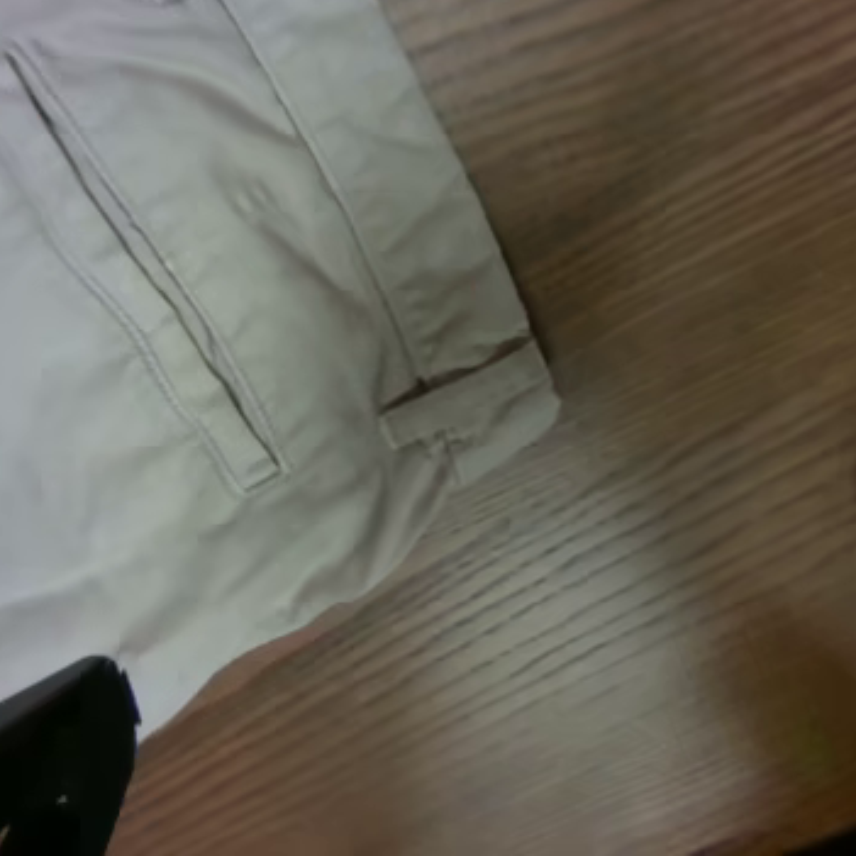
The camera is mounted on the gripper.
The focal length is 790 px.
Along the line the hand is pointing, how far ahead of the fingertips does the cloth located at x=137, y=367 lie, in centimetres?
16.5 cm or so.
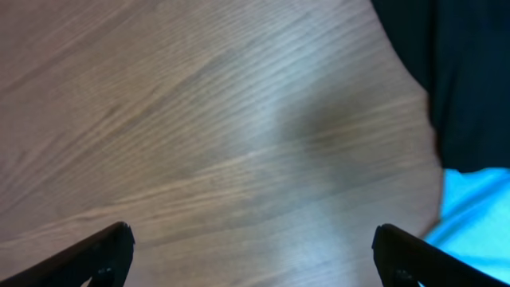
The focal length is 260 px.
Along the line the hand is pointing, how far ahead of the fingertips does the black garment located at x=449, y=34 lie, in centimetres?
17.5 cm or so.
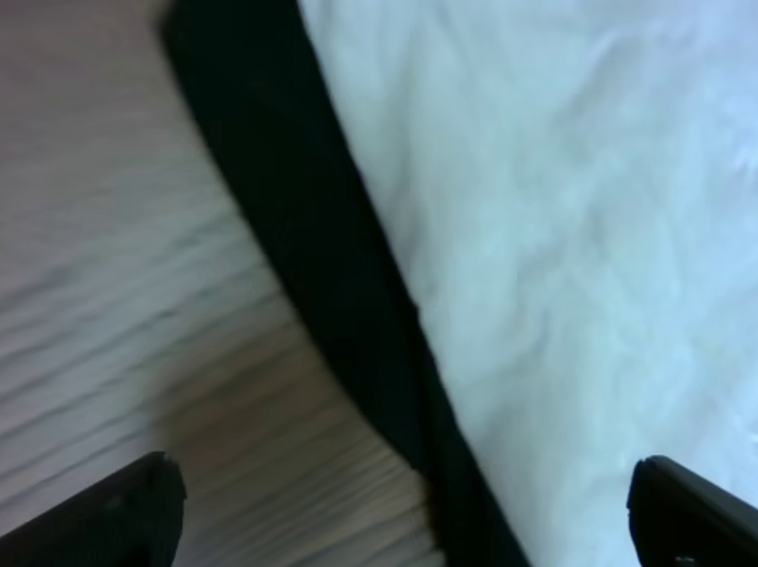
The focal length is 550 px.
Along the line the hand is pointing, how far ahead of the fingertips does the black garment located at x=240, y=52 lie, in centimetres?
12.5 cm or so.
